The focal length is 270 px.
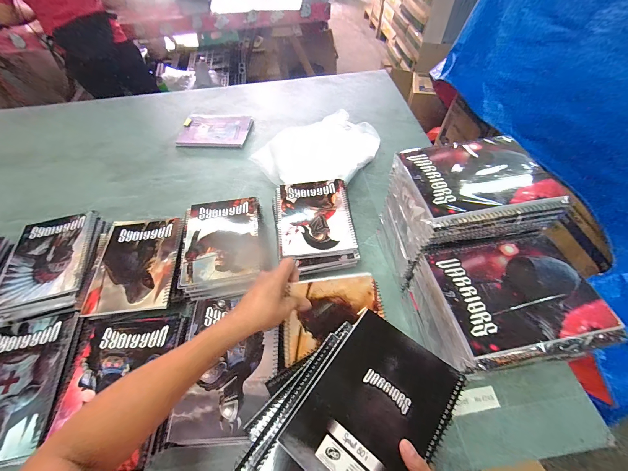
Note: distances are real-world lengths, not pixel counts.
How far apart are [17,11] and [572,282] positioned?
7.873 ft

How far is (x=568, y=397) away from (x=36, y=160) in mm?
1510

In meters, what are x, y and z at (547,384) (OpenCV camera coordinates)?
(0.390, 0.250, 0.454)

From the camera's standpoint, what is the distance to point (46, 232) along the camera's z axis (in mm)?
601

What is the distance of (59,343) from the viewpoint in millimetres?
452

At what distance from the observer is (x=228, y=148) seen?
0.863 meters

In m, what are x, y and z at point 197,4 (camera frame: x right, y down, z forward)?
(-0.714, -1.424, 1.666)

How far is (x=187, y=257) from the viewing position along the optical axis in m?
0.538

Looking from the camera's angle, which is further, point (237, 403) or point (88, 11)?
point (88, 11)

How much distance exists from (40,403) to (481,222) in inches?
27.62

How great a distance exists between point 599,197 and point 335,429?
971 mm

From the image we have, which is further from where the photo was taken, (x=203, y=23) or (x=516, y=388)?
(x=203, y=23)

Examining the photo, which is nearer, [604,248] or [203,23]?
[604,248]

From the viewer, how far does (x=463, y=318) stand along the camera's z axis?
344 mm

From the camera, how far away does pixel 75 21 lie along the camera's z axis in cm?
155.6

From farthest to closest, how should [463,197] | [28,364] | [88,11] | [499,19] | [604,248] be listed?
[88,11]
[499,19]
[604,248]
[28,364]
[463,197]

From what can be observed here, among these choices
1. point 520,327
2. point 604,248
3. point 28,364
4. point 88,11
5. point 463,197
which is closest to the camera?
point 520,327

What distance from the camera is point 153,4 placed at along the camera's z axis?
1.781 metres

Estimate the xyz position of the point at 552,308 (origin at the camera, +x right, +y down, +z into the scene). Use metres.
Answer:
(0.303, 0.093, 0.344)

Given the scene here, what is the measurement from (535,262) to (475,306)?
12.3 cm

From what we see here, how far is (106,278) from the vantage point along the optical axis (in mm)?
520

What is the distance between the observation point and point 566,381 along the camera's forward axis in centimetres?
45.6

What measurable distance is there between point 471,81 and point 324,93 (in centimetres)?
57.0
